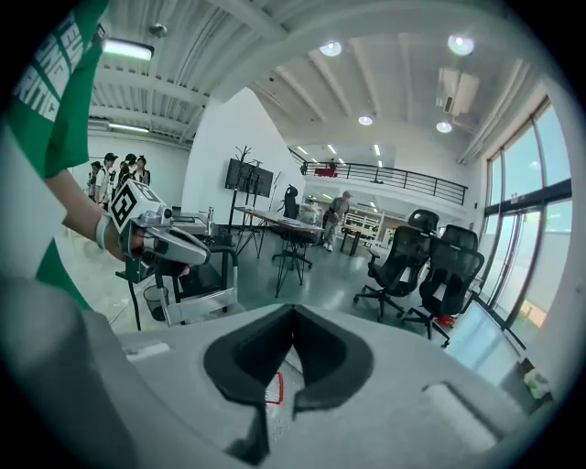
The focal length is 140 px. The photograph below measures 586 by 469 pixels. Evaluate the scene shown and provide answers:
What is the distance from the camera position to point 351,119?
4.619 metres

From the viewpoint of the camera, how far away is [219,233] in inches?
43.25

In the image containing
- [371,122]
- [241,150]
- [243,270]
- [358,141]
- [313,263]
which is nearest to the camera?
[243,270]

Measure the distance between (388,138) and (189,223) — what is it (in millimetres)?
6973

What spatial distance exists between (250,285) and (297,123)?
23.964ft

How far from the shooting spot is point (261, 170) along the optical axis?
3220 millimetres

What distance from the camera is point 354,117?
4511mm

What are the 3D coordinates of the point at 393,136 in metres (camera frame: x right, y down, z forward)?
(4.019, -4.090, 4.213)

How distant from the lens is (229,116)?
6.841ft

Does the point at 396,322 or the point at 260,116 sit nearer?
the point at 396,322

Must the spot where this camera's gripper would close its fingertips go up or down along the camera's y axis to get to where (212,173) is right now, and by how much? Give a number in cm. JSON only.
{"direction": "up", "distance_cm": 136.3}

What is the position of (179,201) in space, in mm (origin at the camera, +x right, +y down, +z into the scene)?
(-4124, -1212, 4014)

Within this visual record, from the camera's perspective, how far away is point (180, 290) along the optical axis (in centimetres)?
98.9

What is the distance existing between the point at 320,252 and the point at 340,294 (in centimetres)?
170.1

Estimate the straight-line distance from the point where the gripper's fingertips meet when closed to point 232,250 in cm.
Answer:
88.5

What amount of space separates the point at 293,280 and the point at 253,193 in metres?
2.423

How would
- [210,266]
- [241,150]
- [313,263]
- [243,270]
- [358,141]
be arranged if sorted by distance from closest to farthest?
[210,266] < [243,270] < [313,263] < [241,150] < [358,141]

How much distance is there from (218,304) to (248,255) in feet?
4.438

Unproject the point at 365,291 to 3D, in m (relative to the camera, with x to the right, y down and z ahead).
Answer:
(1.014, 0.798, 1.778)

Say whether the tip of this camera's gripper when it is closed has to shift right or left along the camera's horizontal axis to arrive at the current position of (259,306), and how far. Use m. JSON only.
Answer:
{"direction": "left", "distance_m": 0.310}

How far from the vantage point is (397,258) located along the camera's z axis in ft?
3.804

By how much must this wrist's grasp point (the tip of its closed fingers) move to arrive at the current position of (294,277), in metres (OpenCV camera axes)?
(0.000, 0.507, 1.734)

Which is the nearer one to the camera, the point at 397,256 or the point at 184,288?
the point at 184,288

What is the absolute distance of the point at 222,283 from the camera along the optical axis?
3.910 ft

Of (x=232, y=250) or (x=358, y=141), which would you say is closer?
(x=232, y=250)

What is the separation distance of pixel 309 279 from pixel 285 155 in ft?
12.136

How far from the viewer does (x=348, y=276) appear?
2.255 m
